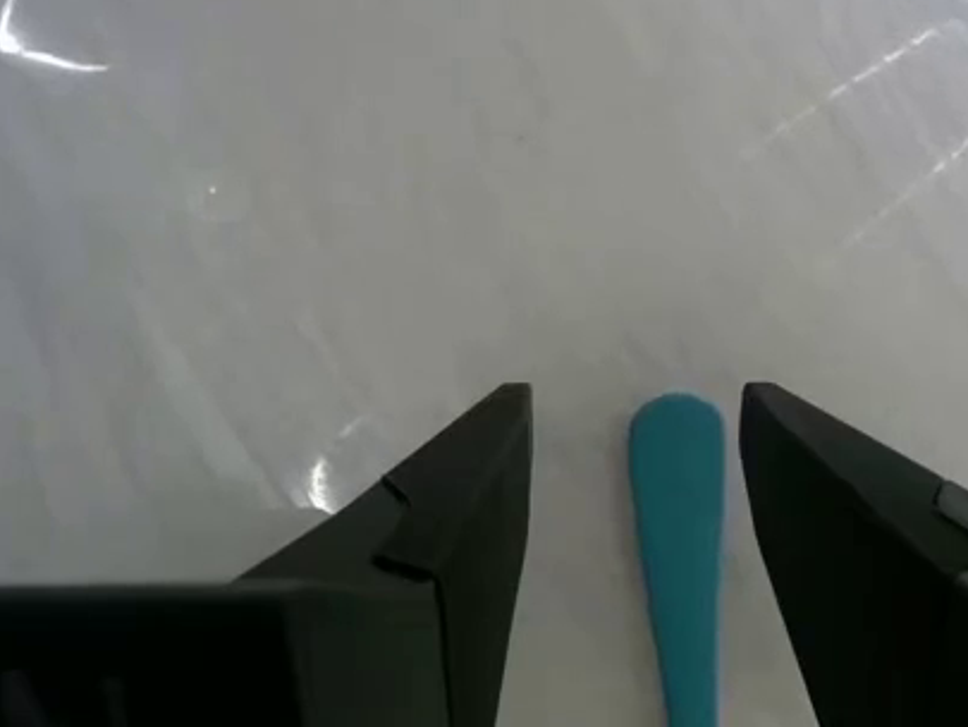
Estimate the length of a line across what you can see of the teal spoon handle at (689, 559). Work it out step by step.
Actual span ≈ 1.4 cm
Endpoints: (639, 559), (720, 559)
Span in the image = 720 - 639 = 81 px
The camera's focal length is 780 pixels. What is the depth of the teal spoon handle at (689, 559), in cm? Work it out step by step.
Depth = focal length × actual span / span in the image = 780 × 1.4 / 81 = 13.5 cm
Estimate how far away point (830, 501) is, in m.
0.080
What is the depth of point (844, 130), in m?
0.162
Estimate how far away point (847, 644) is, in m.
0.077
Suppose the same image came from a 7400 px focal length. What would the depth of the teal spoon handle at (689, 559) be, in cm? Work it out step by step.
Depth = focal length × actual span / span in the image = 7400 × 1.4 / 81 = 127.9 cm
